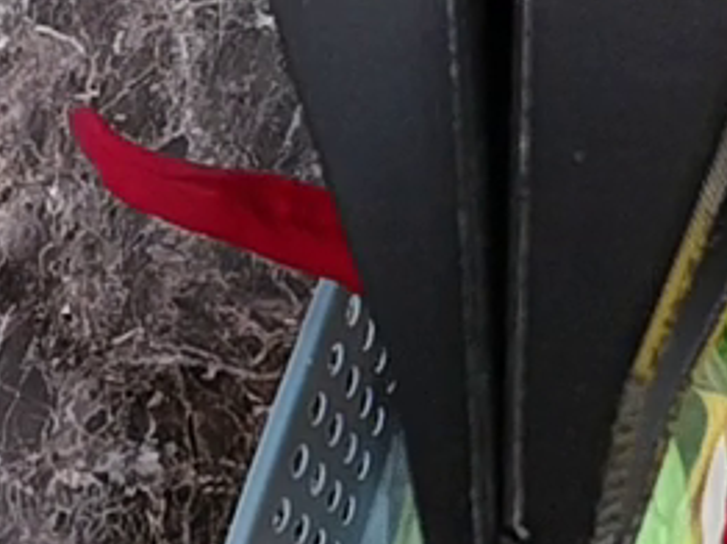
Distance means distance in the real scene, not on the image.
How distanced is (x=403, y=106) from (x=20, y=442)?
1.018ft

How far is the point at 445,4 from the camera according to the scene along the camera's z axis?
0.235 ft

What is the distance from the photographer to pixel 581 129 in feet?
0.226

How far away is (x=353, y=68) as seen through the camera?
76 millimetres

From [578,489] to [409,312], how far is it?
0.068 ft

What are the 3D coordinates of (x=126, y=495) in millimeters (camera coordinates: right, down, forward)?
(-85, 77, 325)

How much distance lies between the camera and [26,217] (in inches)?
15.62

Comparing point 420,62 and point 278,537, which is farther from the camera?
point 278,537

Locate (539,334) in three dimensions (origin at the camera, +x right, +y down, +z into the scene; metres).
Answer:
(0.014, 0.005, 0.075)

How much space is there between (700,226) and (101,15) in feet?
1.401

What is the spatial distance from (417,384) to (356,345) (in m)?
0.187

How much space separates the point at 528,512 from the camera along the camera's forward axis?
8.0 centimetres

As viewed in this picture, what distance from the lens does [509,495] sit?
0.080m

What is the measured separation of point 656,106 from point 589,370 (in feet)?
0.071

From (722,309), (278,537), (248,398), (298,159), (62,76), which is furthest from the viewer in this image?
(62,76)

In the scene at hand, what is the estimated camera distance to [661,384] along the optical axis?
0.319 feet

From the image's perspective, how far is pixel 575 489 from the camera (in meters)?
0.077

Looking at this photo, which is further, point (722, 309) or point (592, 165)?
point (722, 309)

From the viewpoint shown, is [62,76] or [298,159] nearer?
[298,159]

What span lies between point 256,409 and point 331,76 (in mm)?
263

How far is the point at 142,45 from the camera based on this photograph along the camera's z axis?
1.415 feet

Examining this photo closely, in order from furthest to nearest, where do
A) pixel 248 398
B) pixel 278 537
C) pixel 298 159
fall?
pixel 298 159
pixel 248 398
pixel 278 537

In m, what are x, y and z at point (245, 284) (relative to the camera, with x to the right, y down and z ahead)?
(-0.044, 0.004, 0.356)
